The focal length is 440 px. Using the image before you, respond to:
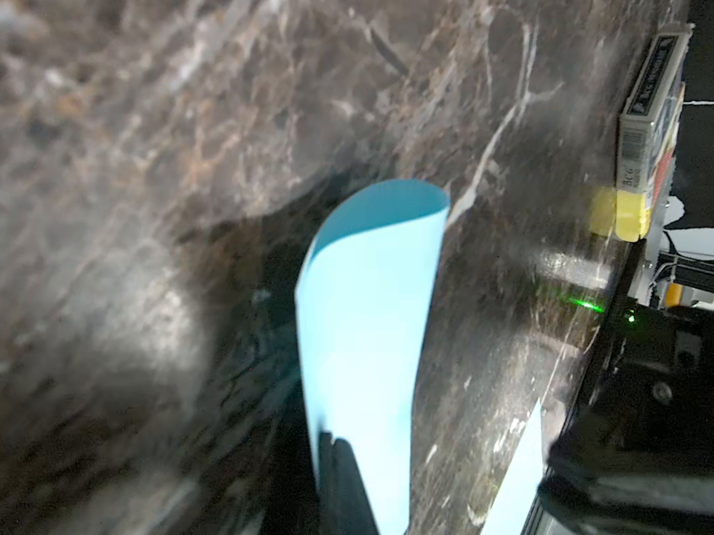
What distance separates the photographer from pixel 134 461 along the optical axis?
70 mm

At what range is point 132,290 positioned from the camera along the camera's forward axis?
6.1cm

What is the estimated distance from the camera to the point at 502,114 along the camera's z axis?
0.480 ft

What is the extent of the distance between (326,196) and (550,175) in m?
0.15

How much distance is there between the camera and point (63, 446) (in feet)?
0.20

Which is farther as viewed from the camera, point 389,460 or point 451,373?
point 451,373

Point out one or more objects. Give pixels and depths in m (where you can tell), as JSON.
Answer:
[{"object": "paper", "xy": [370, 306]}, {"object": "card box", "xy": [646, 117], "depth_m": 0.286}]

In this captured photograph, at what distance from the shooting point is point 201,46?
5.8cm

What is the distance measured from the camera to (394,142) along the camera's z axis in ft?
0.33

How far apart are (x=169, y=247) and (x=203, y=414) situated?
3.0 centimetres

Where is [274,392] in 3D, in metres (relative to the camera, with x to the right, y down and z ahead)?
(-0.017, 0.023, 0.092)

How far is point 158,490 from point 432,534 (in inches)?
6.07

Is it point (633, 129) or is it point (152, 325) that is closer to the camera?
point (152, 325)

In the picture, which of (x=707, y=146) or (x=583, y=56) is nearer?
(x=583, y=56)

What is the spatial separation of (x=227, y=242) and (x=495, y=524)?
0.918 ft

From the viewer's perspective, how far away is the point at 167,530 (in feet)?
0.26

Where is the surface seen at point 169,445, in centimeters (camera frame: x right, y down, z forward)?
(-3.2, 2.7, 7.4)

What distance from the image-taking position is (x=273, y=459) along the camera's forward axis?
9.8 centimetres
